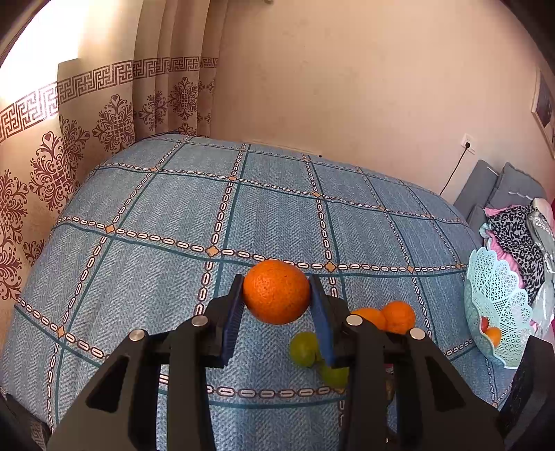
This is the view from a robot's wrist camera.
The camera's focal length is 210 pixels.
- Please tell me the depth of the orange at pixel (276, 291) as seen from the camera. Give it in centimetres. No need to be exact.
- 10 centimetres
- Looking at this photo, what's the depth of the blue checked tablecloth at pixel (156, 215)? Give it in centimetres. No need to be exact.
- 22 centimetres
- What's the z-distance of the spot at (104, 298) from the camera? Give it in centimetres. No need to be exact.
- 14 centimetres
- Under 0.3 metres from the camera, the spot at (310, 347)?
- yes
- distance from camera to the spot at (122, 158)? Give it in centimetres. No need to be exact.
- 30 centimetres
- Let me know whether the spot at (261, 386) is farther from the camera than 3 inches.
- yes
